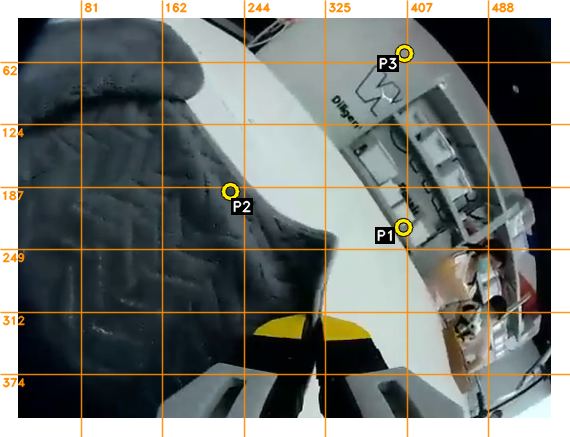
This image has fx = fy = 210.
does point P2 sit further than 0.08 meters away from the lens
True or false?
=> True.
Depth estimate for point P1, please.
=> About 1.914 meters.
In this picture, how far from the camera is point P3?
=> Roughly 1.636 meters.
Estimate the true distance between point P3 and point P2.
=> They're about 2.816 meters apart.
